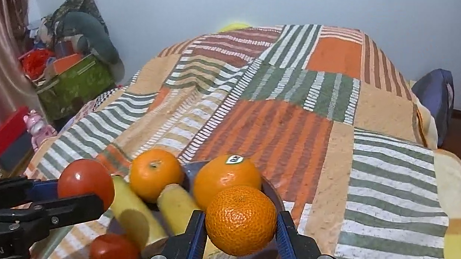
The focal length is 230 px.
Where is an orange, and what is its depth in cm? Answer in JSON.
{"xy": [240, 218], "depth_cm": 10.3}
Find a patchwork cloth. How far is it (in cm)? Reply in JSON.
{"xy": [310, 101], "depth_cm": 35.1}
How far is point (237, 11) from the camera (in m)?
1.065
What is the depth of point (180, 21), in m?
1.148
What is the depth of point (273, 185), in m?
0.246
